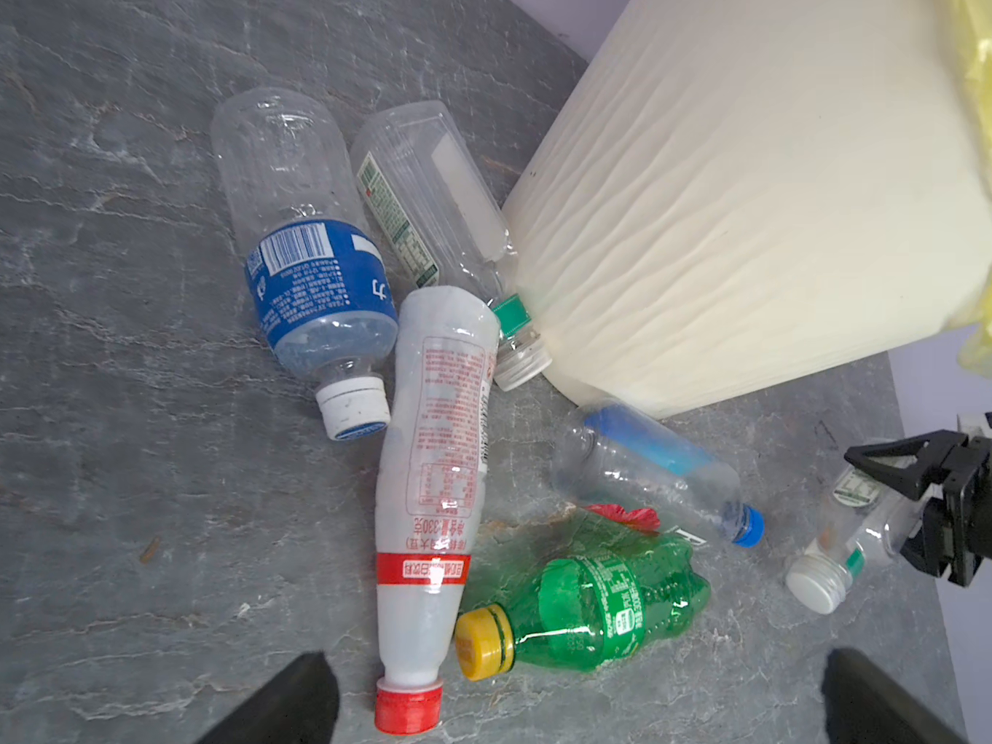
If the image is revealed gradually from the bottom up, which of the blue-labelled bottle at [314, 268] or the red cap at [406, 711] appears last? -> The blue-labelled bottle
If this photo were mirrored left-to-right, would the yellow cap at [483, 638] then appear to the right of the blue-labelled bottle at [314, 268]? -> No
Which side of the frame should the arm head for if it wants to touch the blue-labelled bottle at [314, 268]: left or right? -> Left
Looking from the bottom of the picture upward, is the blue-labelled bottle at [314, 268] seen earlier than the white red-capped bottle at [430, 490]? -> No
